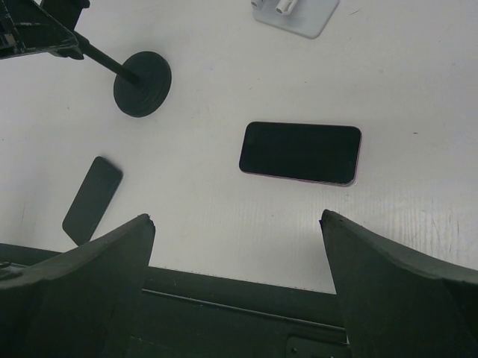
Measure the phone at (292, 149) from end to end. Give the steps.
Physical span ≈ 14.4 cm
Edges: (243, 144), (358, 156)
Span in pixels = √((358 − 243)² + (156 − 144)²) = 116 px
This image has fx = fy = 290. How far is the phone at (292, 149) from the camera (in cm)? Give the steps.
Distance = focal length × physical span ÷ span in pixels = 290 × 14.4 ÷ 116 = 36.0 cm
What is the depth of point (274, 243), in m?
0.36
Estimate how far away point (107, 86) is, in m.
0.52
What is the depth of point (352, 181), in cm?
33.0
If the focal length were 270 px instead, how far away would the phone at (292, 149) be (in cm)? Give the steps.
Distance = focal length × physical span ÷ span in pixels = 270 × 14.4 ÷ 116 = 33.5 cm
